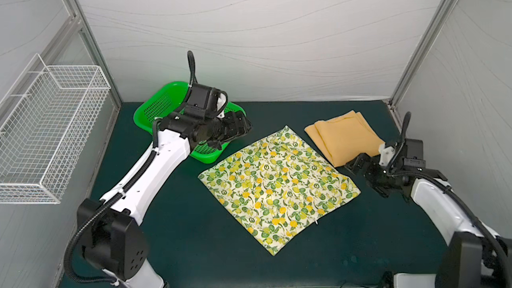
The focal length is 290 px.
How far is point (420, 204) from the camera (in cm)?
60.4
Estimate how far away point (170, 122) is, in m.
0.580
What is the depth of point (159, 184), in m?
0.513
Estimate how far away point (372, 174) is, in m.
0.800
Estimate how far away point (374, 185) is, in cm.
80.4
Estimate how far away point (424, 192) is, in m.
0.599
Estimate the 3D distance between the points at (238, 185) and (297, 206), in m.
0.204
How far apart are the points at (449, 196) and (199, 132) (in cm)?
49.7
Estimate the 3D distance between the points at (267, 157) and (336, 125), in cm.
31.5
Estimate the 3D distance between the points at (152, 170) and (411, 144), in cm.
60.4
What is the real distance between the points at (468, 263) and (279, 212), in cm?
53.8
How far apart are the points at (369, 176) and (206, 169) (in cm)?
52.7
